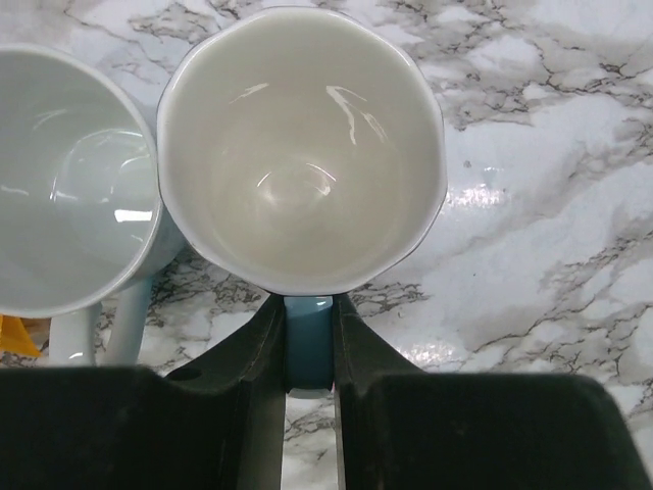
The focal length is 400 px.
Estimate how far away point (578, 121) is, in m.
0.24
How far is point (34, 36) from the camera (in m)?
0.20
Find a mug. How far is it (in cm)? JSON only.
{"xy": [300, 138], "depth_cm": 14.2}
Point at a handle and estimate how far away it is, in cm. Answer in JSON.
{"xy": [123, 347], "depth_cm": 18.2}
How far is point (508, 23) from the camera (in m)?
0.23
